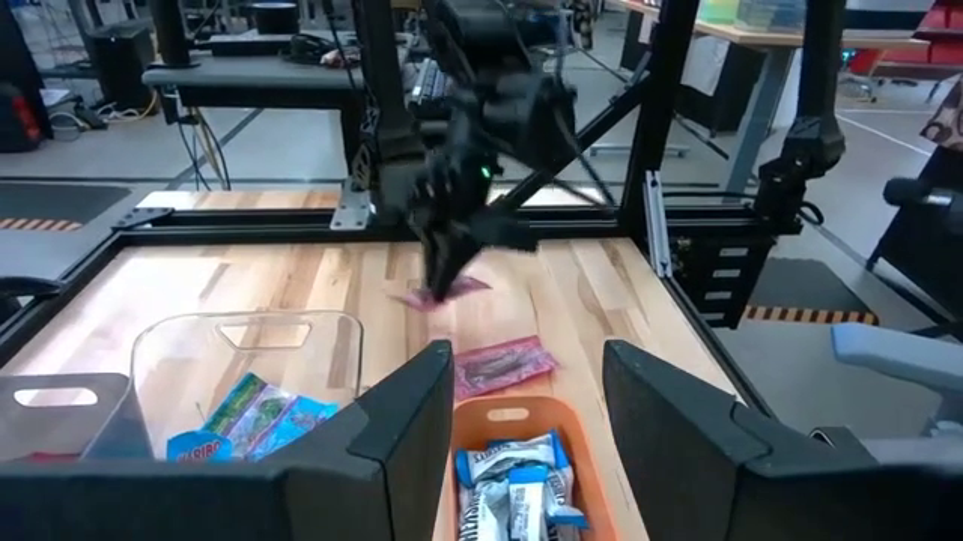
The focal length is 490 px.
In the gripper's frame, what is the left/right and up/down move toward the red candy packet at (492,367)? (Unit: mm) Answer in JSON. Positive means right and up. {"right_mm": -4, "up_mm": -200}
how far in front of the tool tip is the red candy packet at (492,367), along the approach
(Unit: mm) Answer in JSON. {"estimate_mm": 333}
How much distance separates the camera from the orange tray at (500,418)? (Unit: mm) Answer in JSON. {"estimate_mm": 396}
